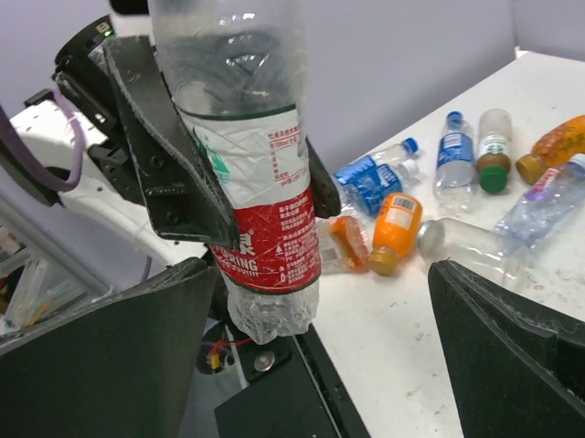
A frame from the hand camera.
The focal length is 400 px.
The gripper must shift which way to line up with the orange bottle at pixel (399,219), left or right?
right
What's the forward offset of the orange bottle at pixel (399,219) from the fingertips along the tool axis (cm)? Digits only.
28.1
